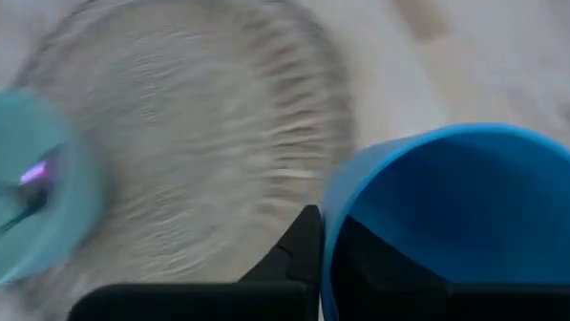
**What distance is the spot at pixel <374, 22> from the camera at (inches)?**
10.5

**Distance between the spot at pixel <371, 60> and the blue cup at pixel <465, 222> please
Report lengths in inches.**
6.8

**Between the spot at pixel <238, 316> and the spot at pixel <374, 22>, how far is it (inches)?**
11.1

